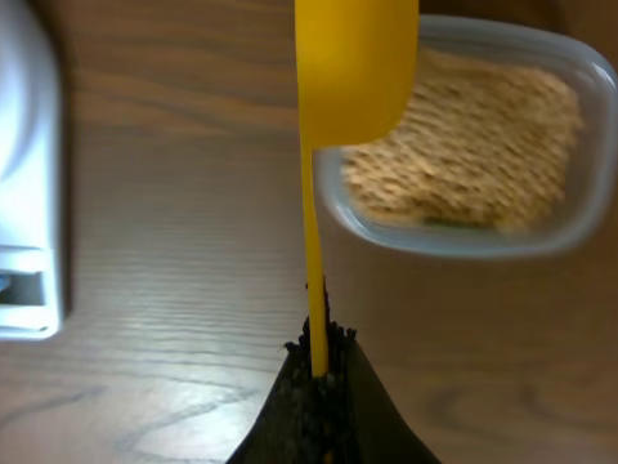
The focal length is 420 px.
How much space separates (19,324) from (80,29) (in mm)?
184

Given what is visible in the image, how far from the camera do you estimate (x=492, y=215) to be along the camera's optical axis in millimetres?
250

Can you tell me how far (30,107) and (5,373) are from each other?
0.588ft

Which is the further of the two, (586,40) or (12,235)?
(586,40)

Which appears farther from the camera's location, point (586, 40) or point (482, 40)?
point (586, 40)

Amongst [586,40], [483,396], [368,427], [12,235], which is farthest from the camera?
[483,396]

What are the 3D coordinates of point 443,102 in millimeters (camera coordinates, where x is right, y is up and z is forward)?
(75, 72, 230)

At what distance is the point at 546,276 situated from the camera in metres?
0.319

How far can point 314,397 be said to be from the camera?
7.5cm

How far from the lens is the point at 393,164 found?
0.232m

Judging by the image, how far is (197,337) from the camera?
292mm

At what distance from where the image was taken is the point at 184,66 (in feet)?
0.853

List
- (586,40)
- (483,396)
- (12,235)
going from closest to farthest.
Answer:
(12,235) < (586,40) < (483,396)

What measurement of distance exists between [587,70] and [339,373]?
0.234 meters

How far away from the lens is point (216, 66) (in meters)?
0.262

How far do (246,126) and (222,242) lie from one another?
0.078 meters

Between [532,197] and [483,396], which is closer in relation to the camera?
[532,197]

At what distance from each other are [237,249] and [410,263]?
0.404 feet

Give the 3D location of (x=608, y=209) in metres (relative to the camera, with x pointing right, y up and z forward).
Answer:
(0.230, 0.017, 0.316)

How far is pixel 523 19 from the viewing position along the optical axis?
0.281 meters

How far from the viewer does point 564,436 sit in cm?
34.8

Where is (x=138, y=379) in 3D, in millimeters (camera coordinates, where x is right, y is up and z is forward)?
(-119, -103, 292)

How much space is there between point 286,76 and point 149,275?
0.159 m
